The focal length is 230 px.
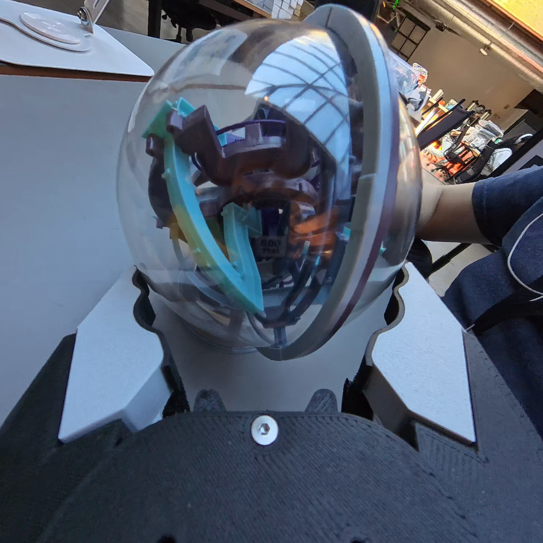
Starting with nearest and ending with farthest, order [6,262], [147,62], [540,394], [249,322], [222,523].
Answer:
[222,523] → [249,322] → [6,262] → [540,394] → [147,62]

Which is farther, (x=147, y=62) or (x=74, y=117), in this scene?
(x=147, y=62)

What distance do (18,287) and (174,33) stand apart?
387.7cm

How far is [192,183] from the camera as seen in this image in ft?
0.270

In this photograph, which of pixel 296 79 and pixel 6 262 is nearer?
pixel 296 79

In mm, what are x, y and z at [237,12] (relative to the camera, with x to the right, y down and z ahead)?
(-301, -2265, 1993)

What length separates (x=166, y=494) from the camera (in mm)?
42

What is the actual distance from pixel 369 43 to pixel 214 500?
12.1 centimetres

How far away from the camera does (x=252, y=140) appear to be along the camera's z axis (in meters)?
0.079

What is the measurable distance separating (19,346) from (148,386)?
0.427 ft

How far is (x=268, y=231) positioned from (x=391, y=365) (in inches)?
2.36

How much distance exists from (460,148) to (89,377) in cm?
698.6

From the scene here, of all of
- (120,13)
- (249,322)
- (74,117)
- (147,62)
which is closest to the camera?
(249,322)

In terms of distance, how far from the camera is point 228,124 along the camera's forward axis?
0.082 meters

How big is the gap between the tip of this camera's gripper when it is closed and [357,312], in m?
0.069

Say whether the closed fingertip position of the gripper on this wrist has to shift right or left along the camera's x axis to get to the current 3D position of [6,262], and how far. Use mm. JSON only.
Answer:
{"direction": "left", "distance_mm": 175}

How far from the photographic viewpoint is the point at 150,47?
462 mm

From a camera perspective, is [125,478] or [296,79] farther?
[296,79]

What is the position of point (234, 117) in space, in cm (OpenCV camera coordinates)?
(-1.3, -5.5, 8.1)

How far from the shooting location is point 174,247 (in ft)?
0.300

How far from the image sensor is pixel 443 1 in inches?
194.46

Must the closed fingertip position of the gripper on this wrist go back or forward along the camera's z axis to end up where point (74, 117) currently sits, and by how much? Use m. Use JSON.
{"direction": "forward", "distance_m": 0.104}

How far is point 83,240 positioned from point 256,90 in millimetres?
182

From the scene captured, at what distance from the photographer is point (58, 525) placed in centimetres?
3.9

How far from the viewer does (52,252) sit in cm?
16.7

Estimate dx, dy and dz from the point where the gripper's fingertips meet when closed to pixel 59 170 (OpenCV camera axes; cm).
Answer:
(-19.3, -7.8, 5.6)

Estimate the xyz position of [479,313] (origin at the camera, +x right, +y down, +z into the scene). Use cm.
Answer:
(24.2, 4.8, 26.4)
